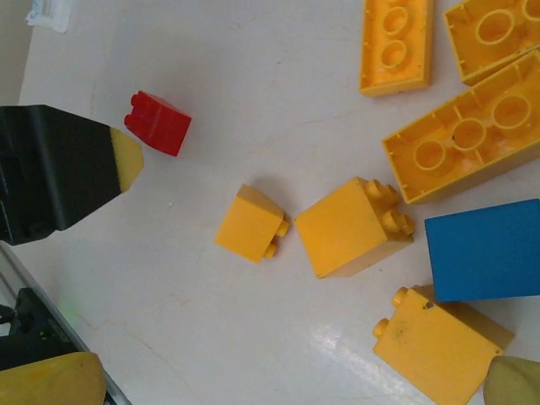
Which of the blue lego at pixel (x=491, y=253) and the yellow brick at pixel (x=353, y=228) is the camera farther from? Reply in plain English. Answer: Given the blue lego at pixel (x=491, y=253) and the yellow brick at pixel (x=353, y=228), the farther one from the lens is the yellow brick.
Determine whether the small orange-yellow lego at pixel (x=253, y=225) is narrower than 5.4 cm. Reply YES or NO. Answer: YES
